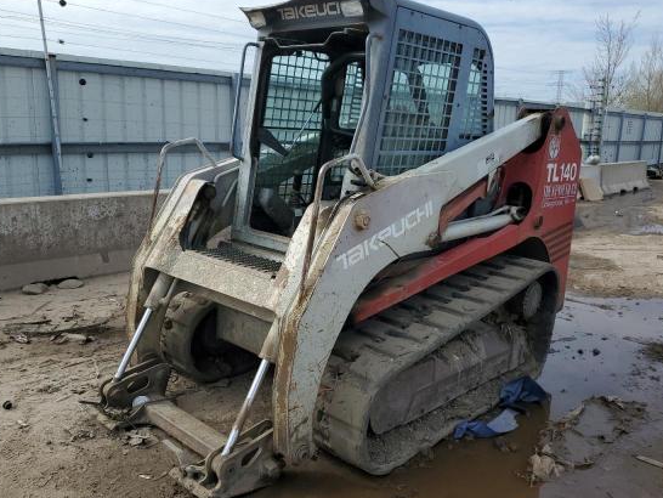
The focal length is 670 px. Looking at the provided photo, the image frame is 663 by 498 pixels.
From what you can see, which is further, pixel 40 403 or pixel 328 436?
pixel 40 403

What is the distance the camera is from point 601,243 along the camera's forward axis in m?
10.4

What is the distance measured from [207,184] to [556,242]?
2673 millimetres

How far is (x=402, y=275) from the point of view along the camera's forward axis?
3854mm

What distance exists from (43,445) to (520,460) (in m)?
2.68

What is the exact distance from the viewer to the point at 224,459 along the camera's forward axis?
312cm

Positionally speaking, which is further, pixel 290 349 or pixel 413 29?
pixel 413 29

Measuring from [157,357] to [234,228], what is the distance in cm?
98

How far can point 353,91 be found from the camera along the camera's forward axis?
4.66 metres

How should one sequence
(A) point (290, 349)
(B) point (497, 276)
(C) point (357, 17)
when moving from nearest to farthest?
(A) point (290, 349), (C) point (357, 17), (B) point (497, 276)

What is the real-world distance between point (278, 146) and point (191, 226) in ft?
2.77

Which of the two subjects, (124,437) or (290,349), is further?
(124,437)

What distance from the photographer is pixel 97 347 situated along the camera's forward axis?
17.0 feet

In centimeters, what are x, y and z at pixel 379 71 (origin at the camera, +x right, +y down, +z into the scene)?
(26, -98, 371)

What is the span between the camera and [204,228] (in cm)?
443

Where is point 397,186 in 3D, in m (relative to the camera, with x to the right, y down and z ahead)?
(0.34, -0.33, 3.52)

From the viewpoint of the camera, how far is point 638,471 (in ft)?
12.4

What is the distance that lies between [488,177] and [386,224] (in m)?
1.19

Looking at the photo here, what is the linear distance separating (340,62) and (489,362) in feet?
7.17

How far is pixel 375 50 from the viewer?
370 centimetres

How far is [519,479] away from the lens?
12.0 ft

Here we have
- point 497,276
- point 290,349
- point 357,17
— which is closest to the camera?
point 290,349

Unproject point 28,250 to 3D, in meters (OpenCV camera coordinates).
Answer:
(-2.97, 0.02, 6.53)
